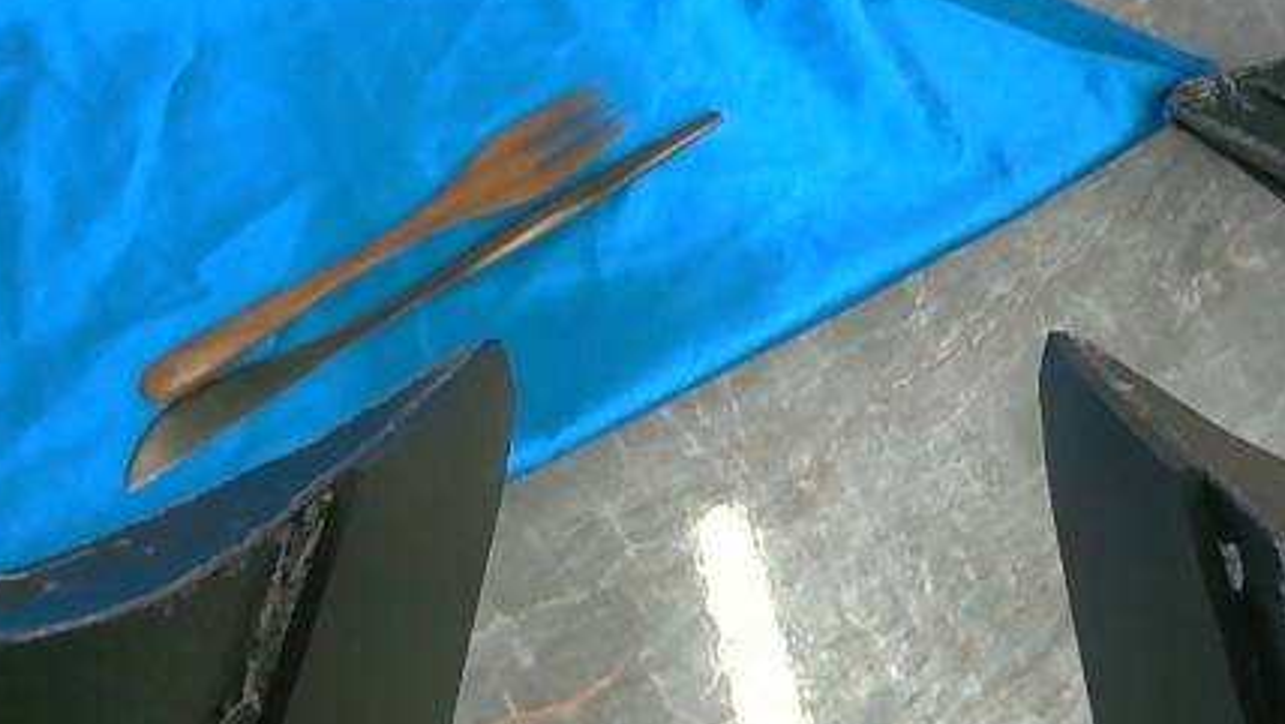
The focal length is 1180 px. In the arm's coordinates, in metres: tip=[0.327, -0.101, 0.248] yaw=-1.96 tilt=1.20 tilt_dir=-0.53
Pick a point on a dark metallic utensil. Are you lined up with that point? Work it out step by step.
Dark metallic utensil: pixel (232, 398)
Spot straight below the gripper: (530, 496)
Offset right in the picture ≈ -0.087 m
Offset up in the picture ≈ 0.026 m
Picture right, in the arm's axes = (cos(yaw), sin(yaw)) = (cos(-1.96), sin(-1.96)) = (-0.379, -0.925)
Picture up, in the arm's axes = (-sin(yaw), cos(yaw)) = (0.925, -0.379)
Move = offset right × picture right + offset up × picture up = -0.087 × (-0.379, -0.925) + 0.026 × (0.925, -0.379) = (0.057, 0.071) m
New position = tip + move = (0.327, -0.101) + (0.057, 0.071) = (0.384, -0.030) m
Length of the move = √(0.057² + 0.071²) = 0.091 m
Lined up (within 0.02 m)? 0.091 ≥ 0.02, so no
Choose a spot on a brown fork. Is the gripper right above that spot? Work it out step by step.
Brown fork: pixel (538, 151)
Spot straight below the gripper: (530, 496)
Offset right in the picture ≈ -0.004 m
Offset up in the picture ≈ 0.110 m
Picture right, in the arm's axes = (cos(yaw), sin(yaw)) = (cos(-1.96), sin(-1.96)) = (-0.379, -0.925)
Picture up, in the arm's axes = (-sin(yaw), cos(yaw)) = (0.925, -0.379)
Move = offset right × picture right + offset up × picture up = -0.004 × (-0.379, -0.925) + 0.110 × (0.925, -0.379) = (0.103, -0.038) m
New position = tip + move = (0.327, -0.101) + (0.103, -0.038) = (0.430, -0.139) m
Length of the move = √(0.103² + (-0.038)²) = 0.110 m
Lined up (within 0.02 m)? 0.110 ≥ 0.02, so no
